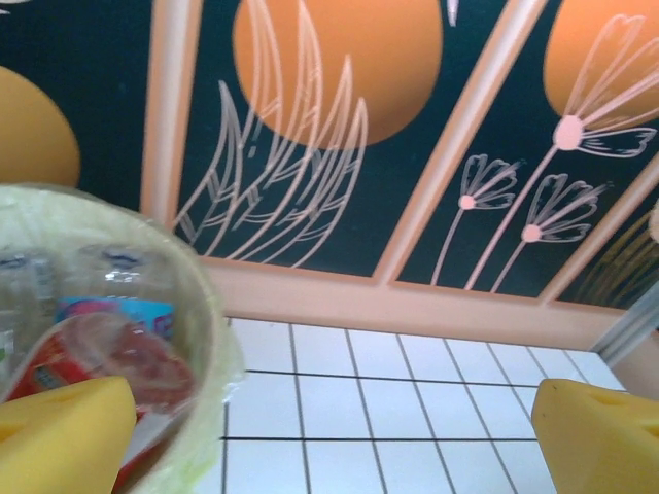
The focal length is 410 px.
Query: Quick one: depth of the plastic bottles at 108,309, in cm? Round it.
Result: Maybe 24 cm.
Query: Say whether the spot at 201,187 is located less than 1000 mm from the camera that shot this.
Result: yes
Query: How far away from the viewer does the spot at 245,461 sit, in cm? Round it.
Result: The depth is 48 cm.
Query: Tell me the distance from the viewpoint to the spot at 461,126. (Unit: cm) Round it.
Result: About 52 cm from the camera.
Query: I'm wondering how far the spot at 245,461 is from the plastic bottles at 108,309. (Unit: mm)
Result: 327 mm
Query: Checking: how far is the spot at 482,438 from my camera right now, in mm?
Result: 615 mm or so.
